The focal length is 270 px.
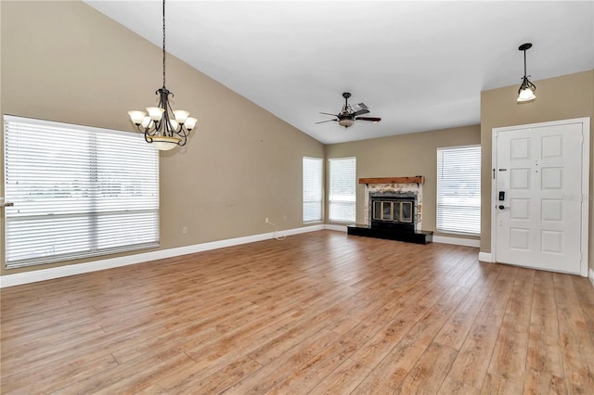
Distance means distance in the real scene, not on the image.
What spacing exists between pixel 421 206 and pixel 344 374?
579 centimetres

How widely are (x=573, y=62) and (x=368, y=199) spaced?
479 centimetres

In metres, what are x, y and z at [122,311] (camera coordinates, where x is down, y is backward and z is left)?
(1.20, -2.89, 1.83)

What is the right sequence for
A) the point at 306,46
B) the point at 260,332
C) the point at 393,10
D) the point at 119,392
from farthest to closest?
the point at 306,46
the point at 393,10
the point at 260,332
the point at 119,392

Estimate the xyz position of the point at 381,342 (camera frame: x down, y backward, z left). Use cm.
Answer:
(121, -228, -71)

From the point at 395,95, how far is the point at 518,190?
2621mm

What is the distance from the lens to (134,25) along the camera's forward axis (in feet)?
14.5

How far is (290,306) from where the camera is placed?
2.99 meters

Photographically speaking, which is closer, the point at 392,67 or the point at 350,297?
the point at 350,297

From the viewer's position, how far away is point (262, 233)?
6.79m

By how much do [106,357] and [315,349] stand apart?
160 cm

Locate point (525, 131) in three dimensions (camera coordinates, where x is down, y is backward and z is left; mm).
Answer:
(-1065, -4410, -3673)

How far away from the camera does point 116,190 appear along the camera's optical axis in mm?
4508

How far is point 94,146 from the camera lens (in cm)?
427

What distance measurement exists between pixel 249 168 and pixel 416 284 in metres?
4.30

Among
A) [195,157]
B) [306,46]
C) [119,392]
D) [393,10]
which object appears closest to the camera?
[119,392]

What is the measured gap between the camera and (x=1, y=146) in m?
3.56

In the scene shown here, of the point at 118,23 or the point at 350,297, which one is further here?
the point at 118,23

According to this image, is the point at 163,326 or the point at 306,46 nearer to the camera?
the point at 163,326

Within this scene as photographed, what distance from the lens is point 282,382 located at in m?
1.81

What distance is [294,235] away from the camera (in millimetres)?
7586

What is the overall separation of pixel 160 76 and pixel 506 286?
6310 mm

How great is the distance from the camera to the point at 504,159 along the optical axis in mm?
4605
